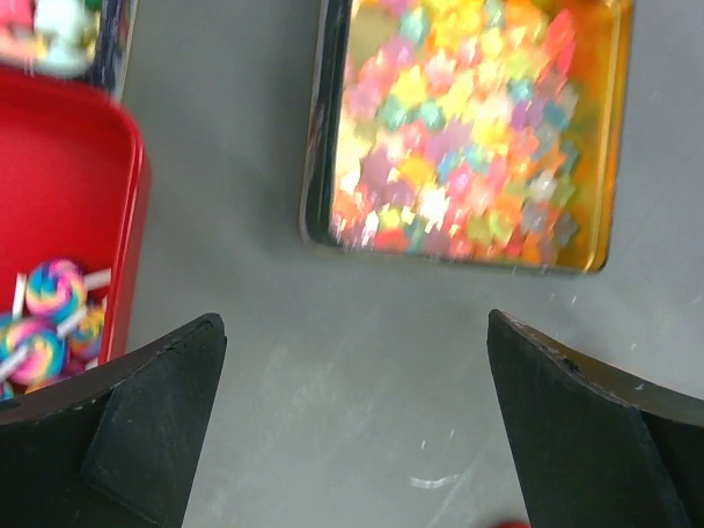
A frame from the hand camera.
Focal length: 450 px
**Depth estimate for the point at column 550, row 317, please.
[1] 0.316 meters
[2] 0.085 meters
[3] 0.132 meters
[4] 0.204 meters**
1

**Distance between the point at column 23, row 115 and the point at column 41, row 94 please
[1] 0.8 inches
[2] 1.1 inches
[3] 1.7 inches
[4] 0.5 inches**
3

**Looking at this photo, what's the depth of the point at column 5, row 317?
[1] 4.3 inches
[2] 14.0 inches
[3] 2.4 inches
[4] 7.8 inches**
4

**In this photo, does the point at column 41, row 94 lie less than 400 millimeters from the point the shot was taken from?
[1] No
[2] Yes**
2

